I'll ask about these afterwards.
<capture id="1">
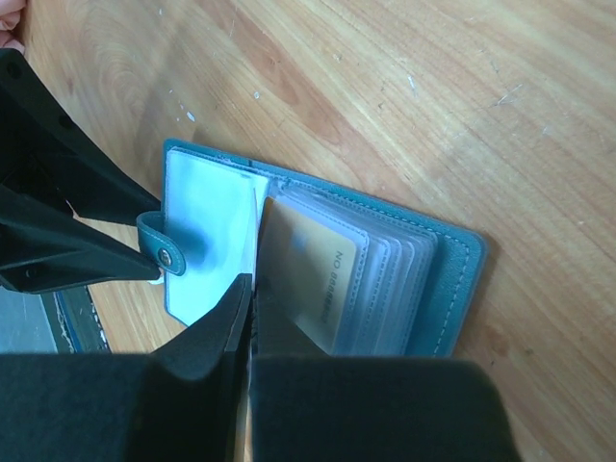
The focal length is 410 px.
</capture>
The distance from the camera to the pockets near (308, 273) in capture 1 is 5.4 in.
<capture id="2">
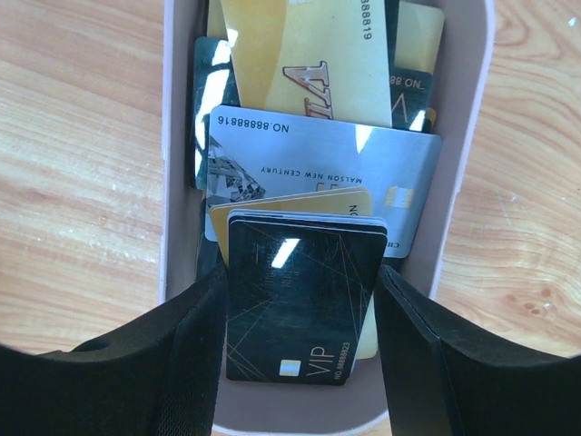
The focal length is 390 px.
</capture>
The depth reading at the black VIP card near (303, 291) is 5.7 in.
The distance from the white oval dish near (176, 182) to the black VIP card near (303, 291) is 2.4 in.
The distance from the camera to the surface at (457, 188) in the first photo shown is 5.0 in.
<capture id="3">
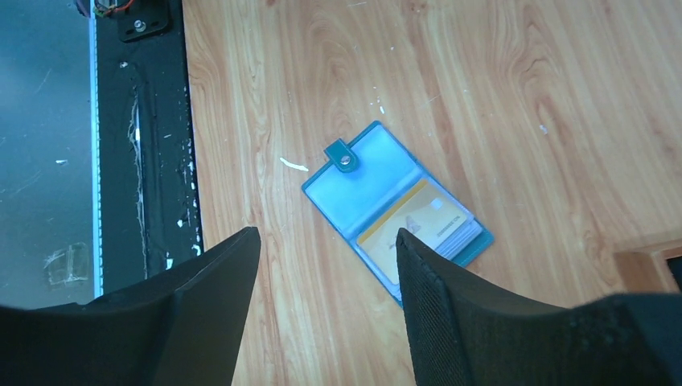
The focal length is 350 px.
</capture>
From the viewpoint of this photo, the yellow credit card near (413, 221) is 12.1 in away.
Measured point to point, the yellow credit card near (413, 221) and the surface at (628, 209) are 7.2 in apart.
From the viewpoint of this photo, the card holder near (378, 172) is 12.9 in away.
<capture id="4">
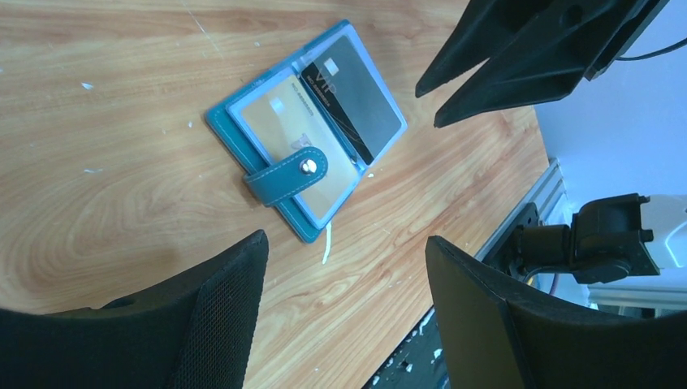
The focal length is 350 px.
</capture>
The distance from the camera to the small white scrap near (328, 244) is 9.9 in.
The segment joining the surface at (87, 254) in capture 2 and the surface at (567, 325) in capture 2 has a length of 9.6 in.
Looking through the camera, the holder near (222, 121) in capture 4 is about 7.9 in away.
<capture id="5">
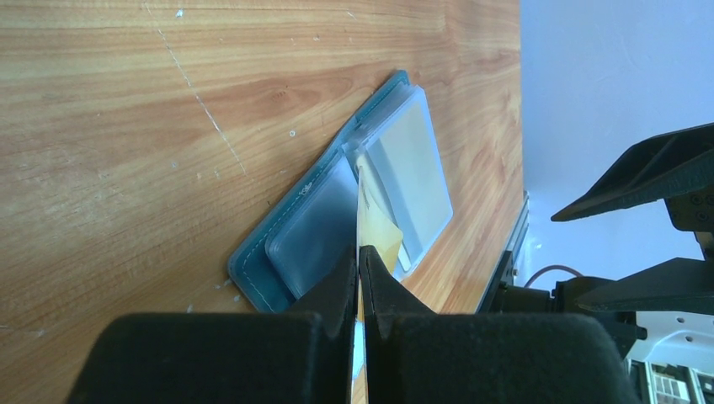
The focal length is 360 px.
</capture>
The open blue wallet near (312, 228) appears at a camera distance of 5.8 in.
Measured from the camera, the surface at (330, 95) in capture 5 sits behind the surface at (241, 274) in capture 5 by 1.7 in.
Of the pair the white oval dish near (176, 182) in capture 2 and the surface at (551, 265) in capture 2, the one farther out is the surface at (551, 265) in capture 2.
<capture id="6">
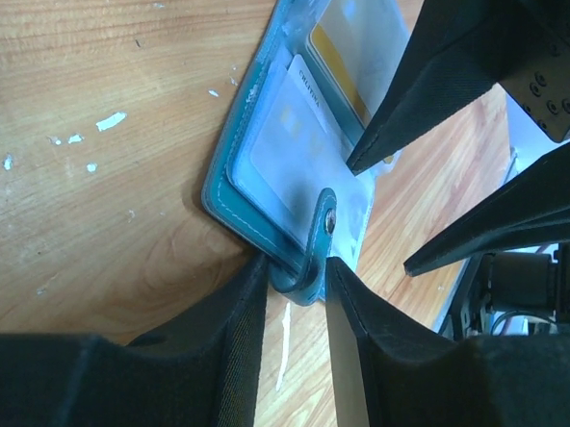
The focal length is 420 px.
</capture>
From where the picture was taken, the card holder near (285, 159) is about 5.8 in away.
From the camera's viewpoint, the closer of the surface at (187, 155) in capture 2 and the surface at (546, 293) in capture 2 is the surface at (187, 155) in capture 2.
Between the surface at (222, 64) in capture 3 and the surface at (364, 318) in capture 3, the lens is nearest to the surface at (364, 318) in capture 3.
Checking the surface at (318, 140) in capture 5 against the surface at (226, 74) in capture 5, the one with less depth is the surface at (226, 74) in capture 5.
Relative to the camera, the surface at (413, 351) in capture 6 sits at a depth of 2.7 in.
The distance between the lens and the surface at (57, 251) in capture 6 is 3.8 in.
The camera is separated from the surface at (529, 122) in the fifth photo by 26.1 in.
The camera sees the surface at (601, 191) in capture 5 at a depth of 8.0 in.
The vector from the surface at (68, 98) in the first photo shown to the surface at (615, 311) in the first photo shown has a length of 15.6 in.
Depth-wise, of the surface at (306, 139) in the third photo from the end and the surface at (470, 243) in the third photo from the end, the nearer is the surface at (306, 139) in the third photo from the end.
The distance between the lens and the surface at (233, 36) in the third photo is 16.1 in.
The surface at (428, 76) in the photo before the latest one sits 10.5 in from the camera.
